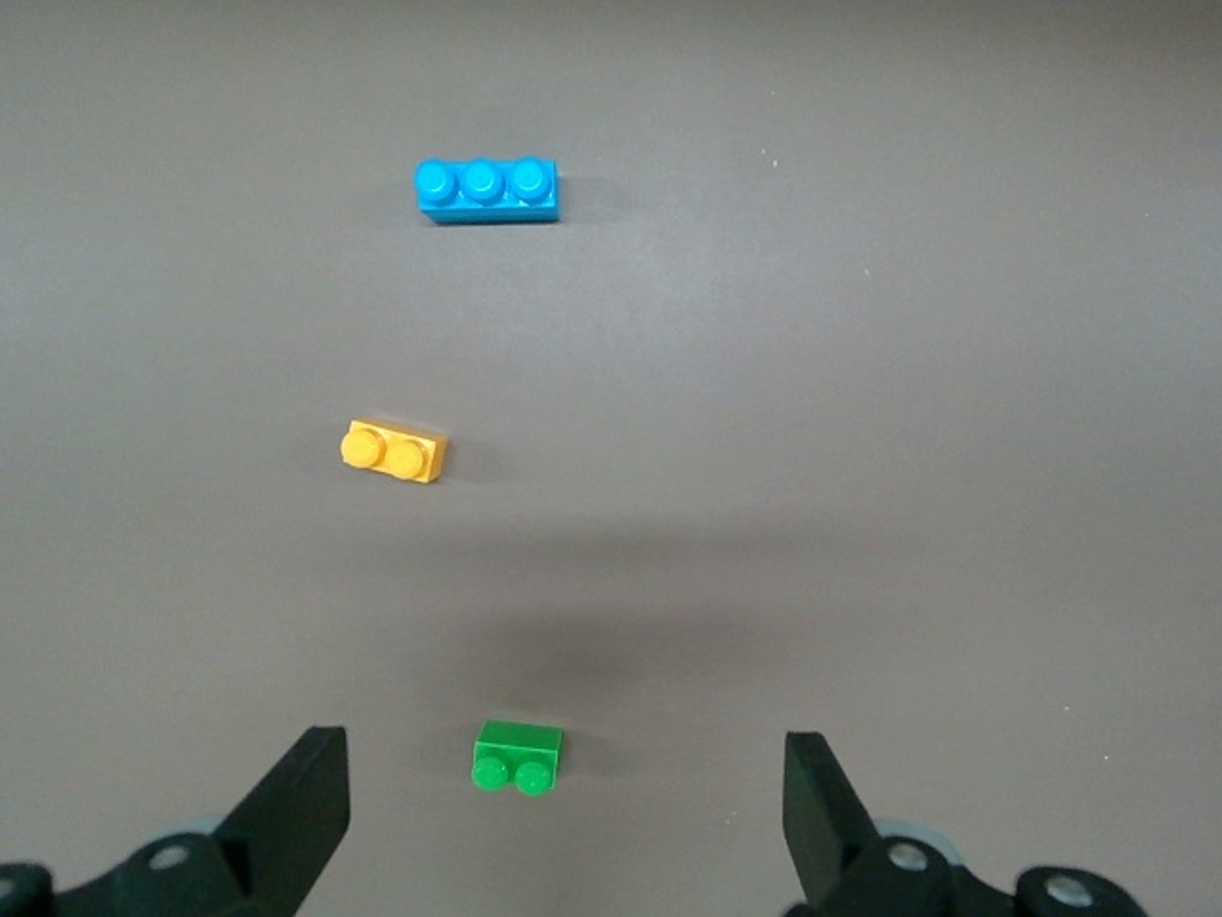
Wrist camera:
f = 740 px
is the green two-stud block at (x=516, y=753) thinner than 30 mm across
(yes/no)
No.
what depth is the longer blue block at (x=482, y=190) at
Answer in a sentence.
In camera coordinates, the longer blue block at (x=482, y=190) has a depth of 490 mm.
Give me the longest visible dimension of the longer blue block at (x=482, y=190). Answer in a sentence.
The physical length of the longer blue block at (x=482, y=190) comes to roughly 94 mm.
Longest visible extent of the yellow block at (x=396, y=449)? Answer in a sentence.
The true length of the yellow block at (x=396, y=449), not its pixel size, is 69 mm.
